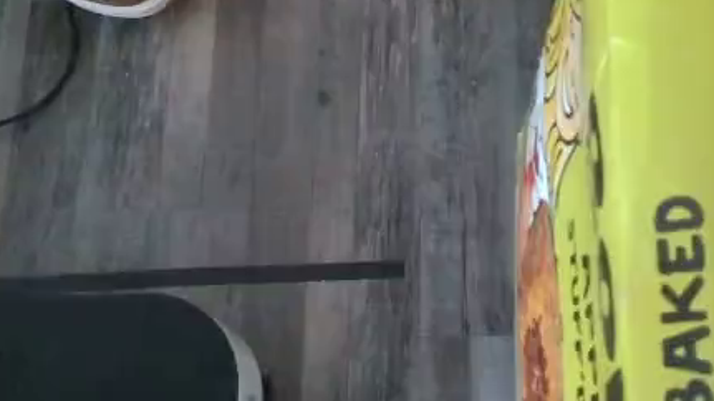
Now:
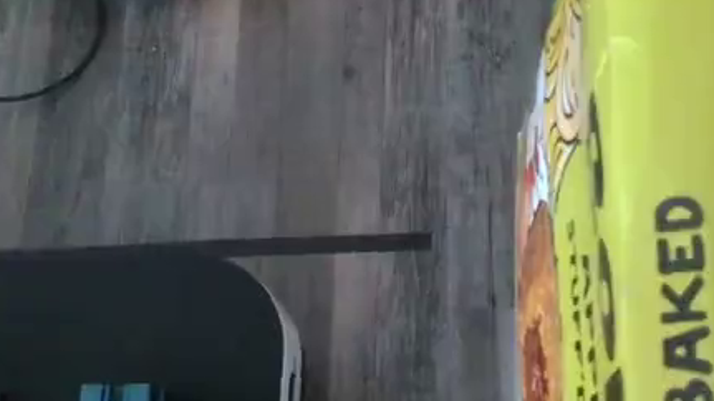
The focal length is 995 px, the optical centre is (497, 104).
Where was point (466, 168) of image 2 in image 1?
[440, 194]
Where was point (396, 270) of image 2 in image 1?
[369, 298]
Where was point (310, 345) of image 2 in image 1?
[280, 373]
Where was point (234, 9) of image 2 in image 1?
[208, 34]
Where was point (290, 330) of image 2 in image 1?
[249, 367]
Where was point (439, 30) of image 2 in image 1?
[415, 55]
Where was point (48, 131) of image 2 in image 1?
[20, 158]
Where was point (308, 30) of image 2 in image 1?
[283, 55]
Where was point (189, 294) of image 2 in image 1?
[144, 333]
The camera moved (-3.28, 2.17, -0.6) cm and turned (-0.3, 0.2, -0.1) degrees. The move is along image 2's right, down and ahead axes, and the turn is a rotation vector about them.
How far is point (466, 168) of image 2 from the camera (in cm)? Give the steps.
In image 1: (440, 194)
Lens distortion: small
Without the rotation = (440, 194) rotated by (0.3, -0.2, 0.1) degrees = (436, 189)
Parallax in x = 436 - 466 = -30 px
Pixels from centre = 436 - 497 = -61 px
Depth = (focal length * move right - pixels from centre * move ahead) / parallax = (995 * (-3.28) - (-61) * (-0.6)) / (-30) = (-3263.6 - 36.6) / (-30) = -3300.2 / (-30) = 110.0 cm
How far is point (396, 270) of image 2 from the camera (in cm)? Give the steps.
In image 1: (369, 298)
Lens distortion: small
Without the rotation = (369, 298) rotated by (0.3, -0.2, 0.1) degrees = (365, 292)
Parallax in x = 365 - 396 = -31 px
Pixels from centre = 365 - 497 = -132 px
Depth = (focal length * move right - pixels from centre * move ahead) / parallax = (995 * (-3.28) - (-132) * (-0.6)) / (-31) = (-3263.6 - 79.2) / (-31) = -3342.8 / (-31) = 107.8 cm
